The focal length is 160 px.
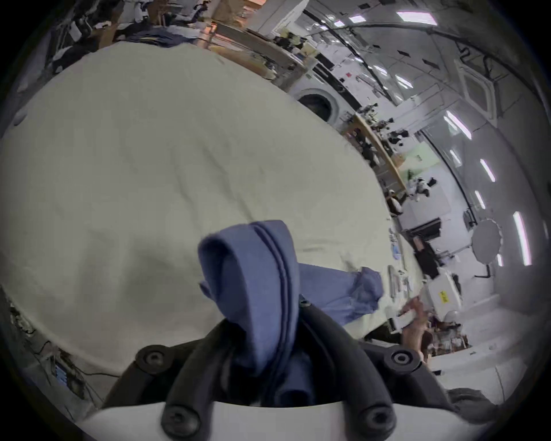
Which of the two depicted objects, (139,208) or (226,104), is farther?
(226,104)

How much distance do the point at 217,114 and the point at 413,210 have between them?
210.68 inches

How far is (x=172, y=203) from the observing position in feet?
0.659

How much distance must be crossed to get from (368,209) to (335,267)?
1.552ft

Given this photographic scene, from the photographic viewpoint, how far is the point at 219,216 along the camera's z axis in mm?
242

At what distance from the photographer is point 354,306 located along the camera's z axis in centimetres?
35.1

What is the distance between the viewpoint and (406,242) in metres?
1.752

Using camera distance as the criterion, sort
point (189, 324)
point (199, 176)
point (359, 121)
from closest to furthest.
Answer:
point (189, 324) → point (199, 176) → point (359, 121)

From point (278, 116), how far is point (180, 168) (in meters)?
0.444

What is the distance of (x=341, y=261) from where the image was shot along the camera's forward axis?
40.3 cm

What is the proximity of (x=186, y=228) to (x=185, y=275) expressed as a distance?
2.46 inches

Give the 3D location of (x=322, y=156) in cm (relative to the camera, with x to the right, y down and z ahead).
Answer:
(18.0, -25.0, 58.6)

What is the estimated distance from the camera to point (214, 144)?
0.285m

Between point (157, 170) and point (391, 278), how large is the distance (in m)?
0.909

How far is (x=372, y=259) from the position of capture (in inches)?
21.29

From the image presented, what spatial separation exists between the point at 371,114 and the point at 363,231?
22.955 ft

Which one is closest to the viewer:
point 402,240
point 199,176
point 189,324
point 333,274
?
point 189,324

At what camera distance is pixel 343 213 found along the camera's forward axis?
512 millimetres

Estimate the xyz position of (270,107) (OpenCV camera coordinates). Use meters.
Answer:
(-0.020, -0.421, 0.512)

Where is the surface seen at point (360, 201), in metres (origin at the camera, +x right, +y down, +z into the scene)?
(0.383, -0.087, 0.670)

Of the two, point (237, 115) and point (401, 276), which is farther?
point (401, 276)

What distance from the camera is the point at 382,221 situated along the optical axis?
2.653ft

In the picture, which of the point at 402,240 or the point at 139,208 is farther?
the point at 402,240
